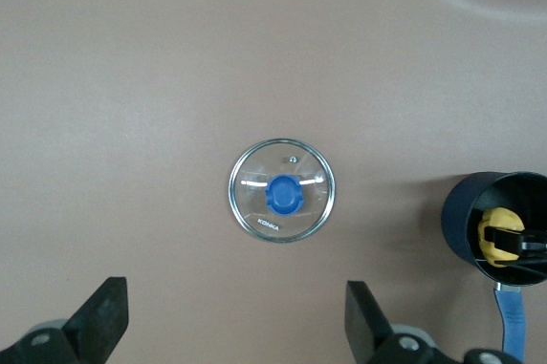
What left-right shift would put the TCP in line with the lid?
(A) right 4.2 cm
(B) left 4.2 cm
A
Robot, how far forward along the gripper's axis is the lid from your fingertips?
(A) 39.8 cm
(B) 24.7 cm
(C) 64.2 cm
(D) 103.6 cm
A
